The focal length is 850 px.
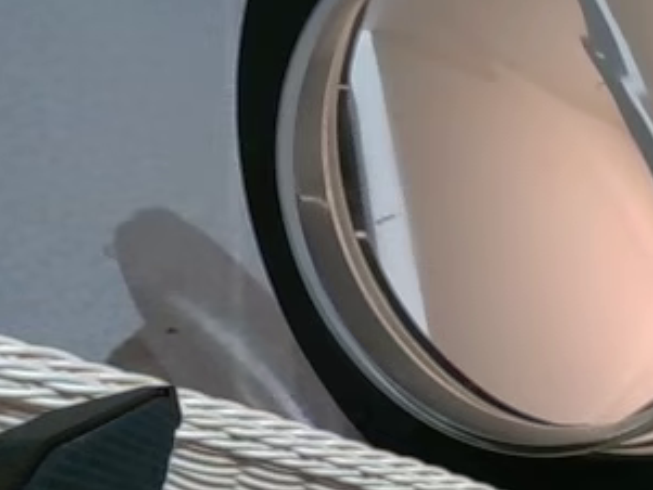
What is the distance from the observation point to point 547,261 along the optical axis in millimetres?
362

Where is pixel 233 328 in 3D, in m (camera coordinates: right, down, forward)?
(-0.082, 0.077, 0.780)

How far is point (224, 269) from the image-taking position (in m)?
0.820

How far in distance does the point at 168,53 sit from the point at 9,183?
0.907 ft

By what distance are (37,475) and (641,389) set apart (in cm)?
32.1

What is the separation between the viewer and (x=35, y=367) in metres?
0.244

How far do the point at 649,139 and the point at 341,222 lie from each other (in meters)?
0.145

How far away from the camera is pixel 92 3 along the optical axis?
0.964m

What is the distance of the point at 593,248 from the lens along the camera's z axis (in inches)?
13.90

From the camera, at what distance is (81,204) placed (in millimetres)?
789

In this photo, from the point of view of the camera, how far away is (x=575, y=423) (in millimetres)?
369

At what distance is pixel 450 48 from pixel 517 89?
0.034 m

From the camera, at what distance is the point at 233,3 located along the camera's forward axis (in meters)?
1.093

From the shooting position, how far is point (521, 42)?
361 mm

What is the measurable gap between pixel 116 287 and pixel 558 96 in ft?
1.606

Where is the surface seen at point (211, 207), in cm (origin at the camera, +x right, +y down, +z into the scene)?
(-11.0, -3.5, 86.6)

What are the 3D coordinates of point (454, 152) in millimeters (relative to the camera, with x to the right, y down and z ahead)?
(57, -40, 375)

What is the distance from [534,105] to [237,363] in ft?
1.506
